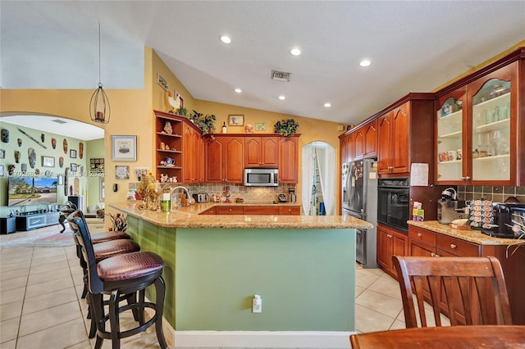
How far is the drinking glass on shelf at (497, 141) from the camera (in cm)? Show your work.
Opposite edges: (497, 130), (498, 155)
Physical span ≈ 22.9 cm
Span in the image = sqrt((498 - 497)^2 + (155 - 130)^2) = 25 px
Focal length ≈ 220 px
Depth = focal length * physical span / span in the image = 220 * 22.9 / 25 = 201.5 cm
